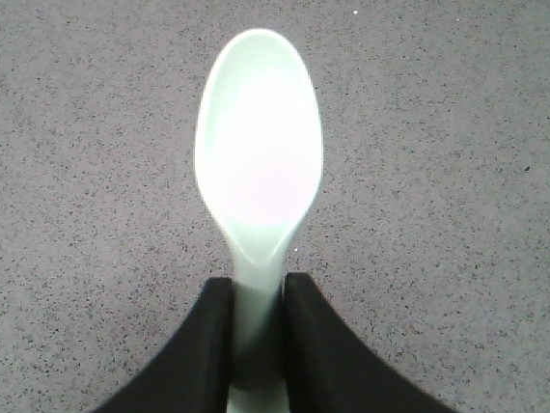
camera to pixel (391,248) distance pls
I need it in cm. About 41.9cm.
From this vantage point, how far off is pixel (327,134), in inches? Estimated at 18.2in.
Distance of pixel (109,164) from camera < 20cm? no
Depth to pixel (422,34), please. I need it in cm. 52.4cm from the camera.
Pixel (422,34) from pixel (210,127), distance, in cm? That's roughly 48.4cm.
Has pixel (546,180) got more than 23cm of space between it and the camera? yes
